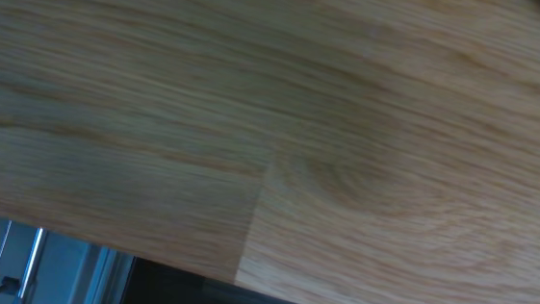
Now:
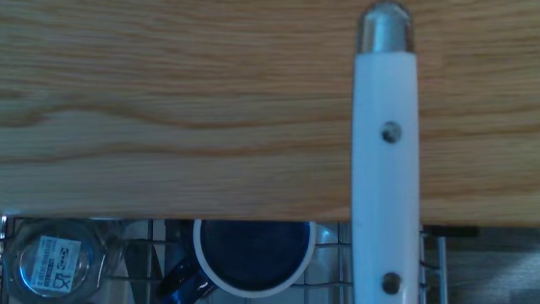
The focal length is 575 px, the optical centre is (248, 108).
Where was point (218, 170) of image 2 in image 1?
out of view
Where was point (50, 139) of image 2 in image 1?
out of view
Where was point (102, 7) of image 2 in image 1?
out of view
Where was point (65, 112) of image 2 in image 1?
out of view
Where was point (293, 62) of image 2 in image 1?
out of view
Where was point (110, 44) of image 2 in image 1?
out of view
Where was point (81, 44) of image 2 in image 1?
out of view
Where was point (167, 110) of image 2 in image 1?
out of view
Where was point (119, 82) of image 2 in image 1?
out of view
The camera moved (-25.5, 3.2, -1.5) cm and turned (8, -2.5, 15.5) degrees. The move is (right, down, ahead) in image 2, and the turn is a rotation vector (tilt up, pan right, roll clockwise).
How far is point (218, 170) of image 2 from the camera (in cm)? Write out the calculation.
Same point in image 1: out of view, so can't triangulate
Depth by eye ≈ 22.3 cm
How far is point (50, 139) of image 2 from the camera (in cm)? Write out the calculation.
Same point in image 1: out of view, so can't triangulate
Depth by eye ≈ 23.0 cm
